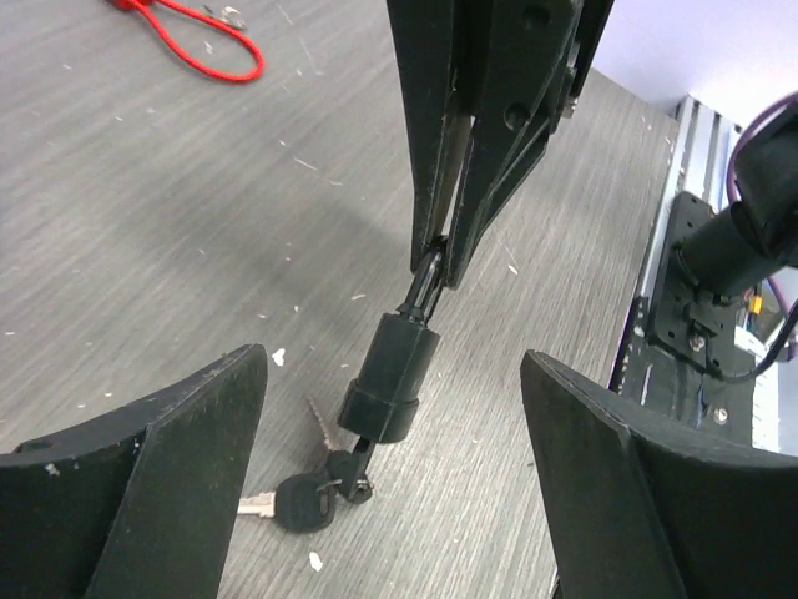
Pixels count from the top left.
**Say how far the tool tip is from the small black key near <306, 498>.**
The small black key near <306, 498> is 4 in away.

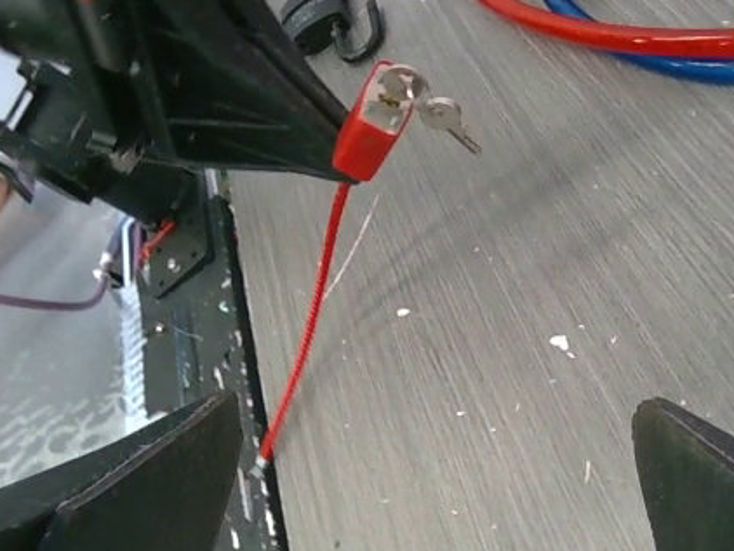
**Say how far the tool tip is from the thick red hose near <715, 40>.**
The thick red hose near <715, 40> is 10 in away.

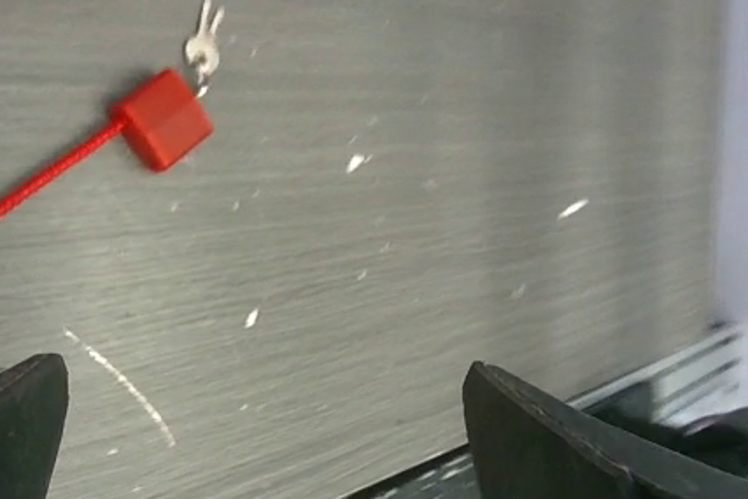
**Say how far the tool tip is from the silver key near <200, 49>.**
The silver key near <200, 49> is 8 in away.

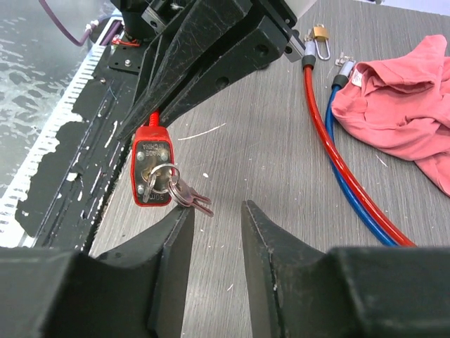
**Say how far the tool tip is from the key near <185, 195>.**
The key near <185, 195> is 1 in away.

